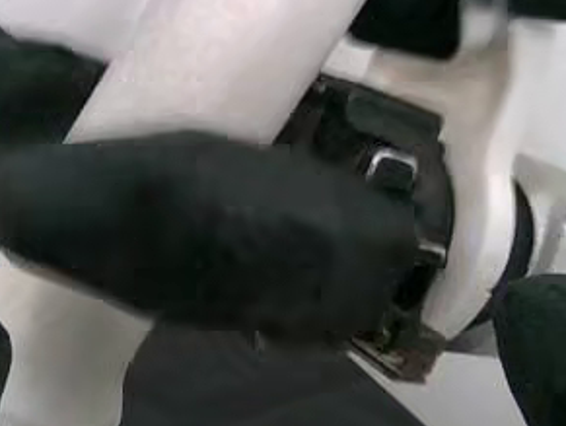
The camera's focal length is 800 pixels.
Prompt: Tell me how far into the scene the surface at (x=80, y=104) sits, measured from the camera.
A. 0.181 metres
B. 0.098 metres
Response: A

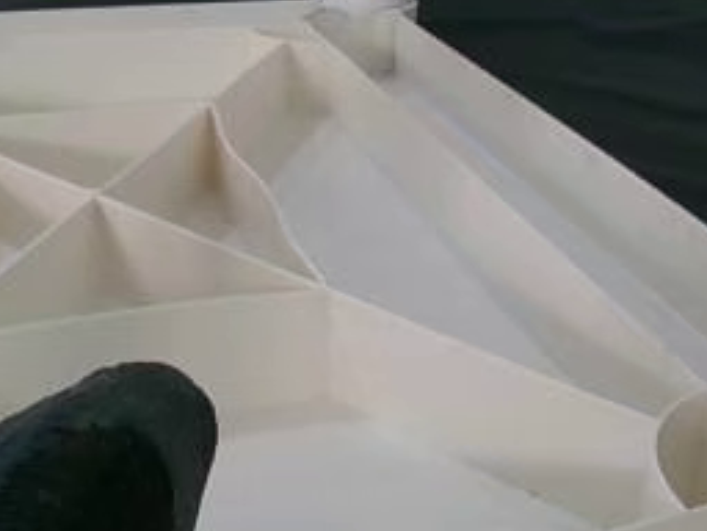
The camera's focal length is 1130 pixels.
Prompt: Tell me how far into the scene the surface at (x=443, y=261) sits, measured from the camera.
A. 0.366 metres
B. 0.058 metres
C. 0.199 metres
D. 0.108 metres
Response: A

